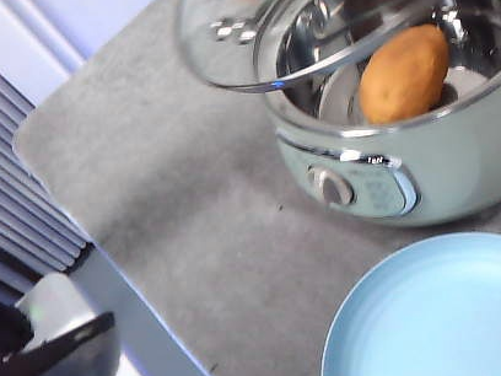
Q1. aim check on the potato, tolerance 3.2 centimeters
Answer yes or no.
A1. no

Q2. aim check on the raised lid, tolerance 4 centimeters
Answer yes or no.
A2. no

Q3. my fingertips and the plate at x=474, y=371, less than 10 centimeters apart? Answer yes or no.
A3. no

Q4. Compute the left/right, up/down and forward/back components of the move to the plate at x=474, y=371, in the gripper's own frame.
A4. Move the gripper 11.1 centimeters right, 16.4 centimeters down and 20.5 centimeters forward.

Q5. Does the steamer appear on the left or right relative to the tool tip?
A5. Looks like right.

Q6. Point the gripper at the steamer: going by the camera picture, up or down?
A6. Direction: up.

